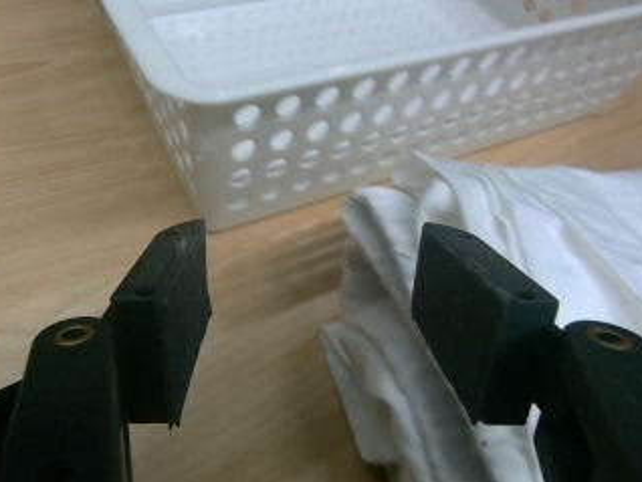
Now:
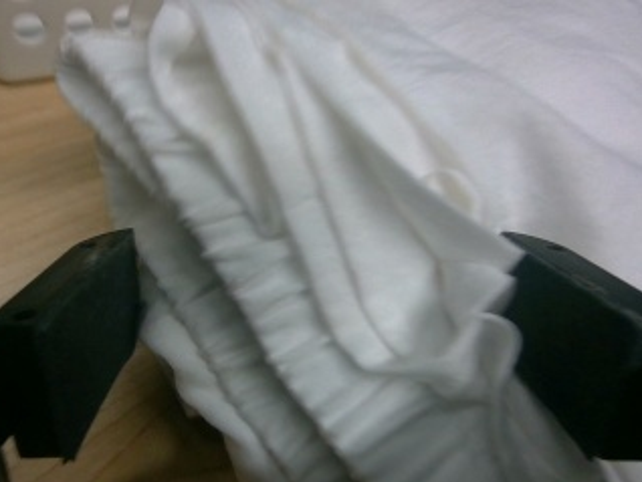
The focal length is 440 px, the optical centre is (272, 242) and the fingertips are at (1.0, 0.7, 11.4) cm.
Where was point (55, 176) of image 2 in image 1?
[257, 309]
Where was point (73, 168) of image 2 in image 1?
[268, 302]
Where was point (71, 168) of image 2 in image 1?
[267, 302]
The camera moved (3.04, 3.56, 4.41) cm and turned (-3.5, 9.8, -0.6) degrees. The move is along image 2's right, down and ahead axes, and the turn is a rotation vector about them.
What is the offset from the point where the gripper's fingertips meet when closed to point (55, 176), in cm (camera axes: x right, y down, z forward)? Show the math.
Same point in image 1: (257, 309)
Lens distortion: small
Corrected for the turn = (257, 309) rotated by (3.5, -9.8, 0.6) degrees = (180, 282)
Parallax in x = 180 − 55 = 125 px
Pixels from centre = 180 − 272 = -92 px
Depth = (focal length × move right − pixels from centre × move ahead) / parallax = (440 × 3.04 − (-92) × 4.41) / 125 = (1337.6 − (-405.72)) / 125 = 1743.32 / 125 = 13.9 cm
Right of the camera = (x − centre x) × depth / focal length = (55 − 272) × 13.9 / 440 = -6.9 cm
Down from the camera = (y − centre y) × depth / focal length = (176 − 242) × 13.9 / 440 = -2.1 cm
From the fingertips = (right, down, depth) − fingertips = (-6.9, -2.1, 13.9) − (1.0, 0.7, 11.4) = (-7.9, -2.8, 2.5) cm
Is that point where the fingertips would close? no
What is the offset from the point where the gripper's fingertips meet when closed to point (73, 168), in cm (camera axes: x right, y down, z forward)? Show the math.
Same point in image 1: (268, 302)
Lens distortion: small
Corrected for the turn = (268, 302) rotated by (3.5, -9.8, 0.6) degrees = (192, 275)
Parallax in x = 192 − 73 = 119 px
Pixels from centre = 192 − 272 = -80 px
Depth = (focal length × move right − pixels from centre × move ahead) / parallax = (440 × 3.04 − (-80) × 4.41) / 119 = (1337.6 − (-352.8)) / 119 = 1690.4 / 119 = 14.2 cm
Right of the camera = (x − centre x) × depth / focal length = (73 − 272) × 14.2 / 440 = -6.4 cm
Down from the camera = (y − centre y) × depth / focal length = (168 − 242) × 14.2 / 440 = -2.4 cm
From the fingertips = (right, down, depth) − fingertips = (-6.4, -2.4, 14.2) − (1.0, 0.7, 11.4) = (-7.4, -3.1, 2.8) cm
Is that point where the fingertips would close? no
